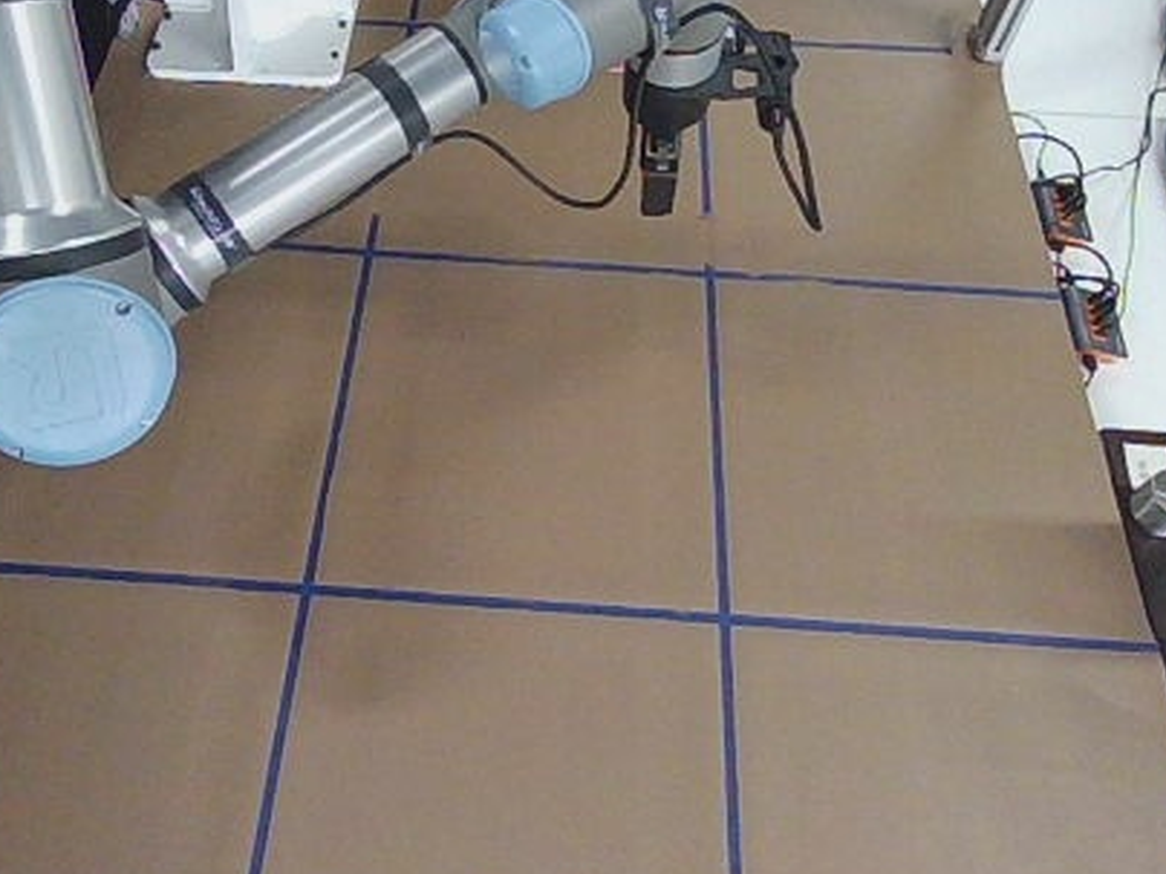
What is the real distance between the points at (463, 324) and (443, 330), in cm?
2.4
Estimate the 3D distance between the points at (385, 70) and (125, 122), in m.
0.695
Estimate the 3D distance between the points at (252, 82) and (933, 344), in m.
0.905
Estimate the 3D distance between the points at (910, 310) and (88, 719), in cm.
94.2
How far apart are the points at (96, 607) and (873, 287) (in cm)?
89.1
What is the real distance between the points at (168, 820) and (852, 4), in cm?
130.7
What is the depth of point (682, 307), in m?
1.210
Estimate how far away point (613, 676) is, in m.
0.979
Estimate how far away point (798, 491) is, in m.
1.082
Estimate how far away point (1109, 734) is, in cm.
94.5
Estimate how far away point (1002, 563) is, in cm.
103.8
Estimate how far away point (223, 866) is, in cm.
88.9
